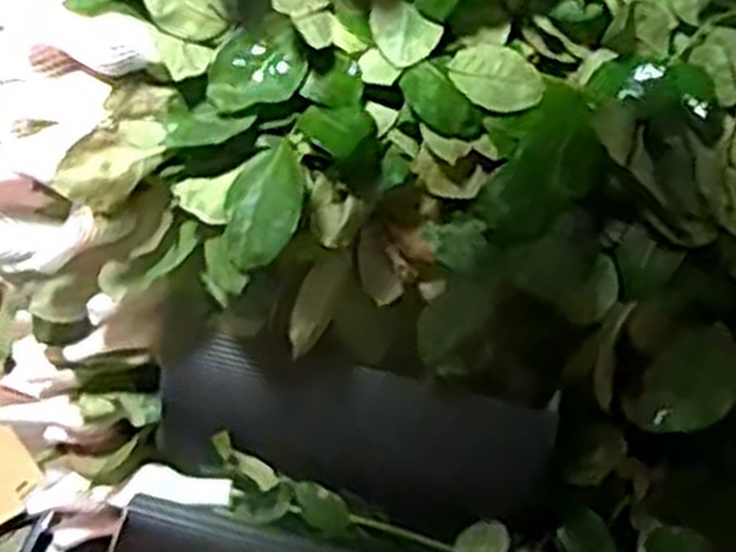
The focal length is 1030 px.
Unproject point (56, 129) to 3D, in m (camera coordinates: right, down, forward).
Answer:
(-0.154, -0.072, 0.498)

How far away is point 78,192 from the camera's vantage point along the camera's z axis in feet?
1.522

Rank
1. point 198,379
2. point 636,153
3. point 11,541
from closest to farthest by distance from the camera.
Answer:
point 636,153 → point 198,379 → point 11,541

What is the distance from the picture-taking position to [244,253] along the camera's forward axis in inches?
18.38

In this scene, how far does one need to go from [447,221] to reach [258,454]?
179 mm

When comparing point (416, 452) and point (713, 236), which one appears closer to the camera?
point (713, 236)

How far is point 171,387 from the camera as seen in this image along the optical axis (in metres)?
0.568

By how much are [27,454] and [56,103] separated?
34.5 cm

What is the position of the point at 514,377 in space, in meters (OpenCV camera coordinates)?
(0.077, 0.053, 0.558)

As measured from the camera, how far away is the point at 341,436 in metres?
0.584

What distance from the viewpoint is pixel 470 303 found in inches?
19.54

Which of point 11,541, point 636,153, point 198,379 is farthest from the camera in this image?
point 11,541

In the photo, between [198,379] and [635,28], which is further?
[198,379]

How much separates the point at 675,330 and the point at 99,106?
304mm

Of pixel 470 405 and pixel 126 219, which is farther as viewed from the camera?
pixel 470 405

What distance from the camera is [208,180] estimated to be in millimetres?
485

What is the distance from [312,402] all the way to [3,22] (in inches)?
10.22

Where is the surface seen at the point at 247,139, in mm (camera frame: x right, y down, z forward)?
(-58, -65, 487)

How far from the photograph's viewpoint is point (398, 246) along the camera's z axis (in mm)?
520

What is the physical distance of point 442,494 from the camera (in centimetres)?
59.7

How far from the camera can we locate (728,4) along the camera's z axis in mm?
490

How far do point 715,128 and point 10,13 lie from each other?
355 mm

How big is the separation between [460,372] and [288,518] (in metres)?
0.141
